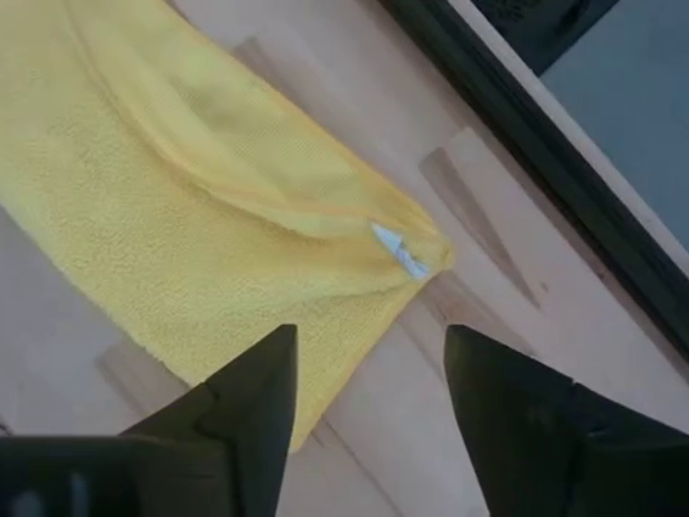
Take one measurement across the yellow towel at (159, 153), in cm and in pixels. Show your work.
Real size: about 14.6 cm
Endpoints: (62, 270), (235, 62)
Size in the image = sqrt((235 - 62)^2 + (270 - 62)^2) = 271 px
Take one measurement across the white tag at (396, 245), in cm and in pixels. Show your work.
Real size: about 4.0 cm
Endpoints: (376, 222), (425, 276)
Size in the image = sqrt((425 - 376)^2 + (276 - 222)^2) = 73 px
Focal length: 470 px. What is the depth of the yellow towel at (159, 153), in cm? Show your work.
Depth = focal length * real size / size in the image = 470 * 14.6 / 271 = 25.3 cm
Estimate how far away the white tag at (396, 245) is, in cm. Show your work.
Depth = focal length * real size / size in the image = 470 * 4.0 / 73 = 25.8 cm
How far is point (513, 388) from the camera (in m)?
0.073
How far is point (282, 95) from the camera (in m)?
0.261
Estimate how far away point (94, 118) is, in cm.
25.1
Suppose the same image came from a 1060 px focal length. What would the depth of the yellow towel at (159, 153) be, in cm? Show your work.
Depth = focal length * real size / size in the image = 1060 * 14.6 / 271 = 57.1 cm
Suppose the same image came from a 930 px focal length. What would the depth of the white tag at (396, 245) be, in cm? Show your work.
Depth = focal length * real size / size in the image = 930 * 4.0 / 73 = 51.0 cm
